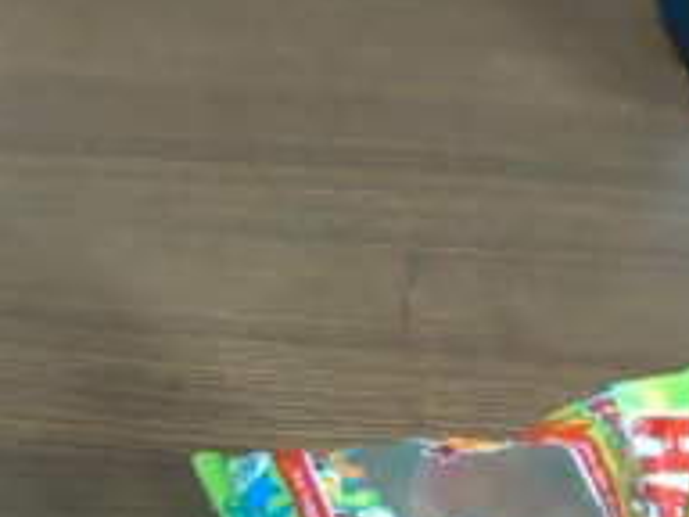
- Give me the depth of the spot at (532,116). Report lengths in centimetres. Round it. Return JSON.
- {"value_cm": 50}
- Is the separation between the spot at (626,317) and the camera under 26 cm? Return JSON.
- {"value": false}
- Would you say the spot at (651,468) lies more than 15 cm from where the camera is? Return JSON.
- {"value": true}
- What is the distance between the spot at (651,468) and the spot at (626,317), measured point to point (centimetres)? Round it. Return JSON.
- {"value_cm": 9}
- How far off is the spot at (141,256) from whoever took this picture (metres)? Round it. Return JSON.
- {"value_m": 0.40}
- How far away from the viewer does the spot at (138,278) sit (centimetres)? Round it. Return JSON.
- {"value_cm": 39}
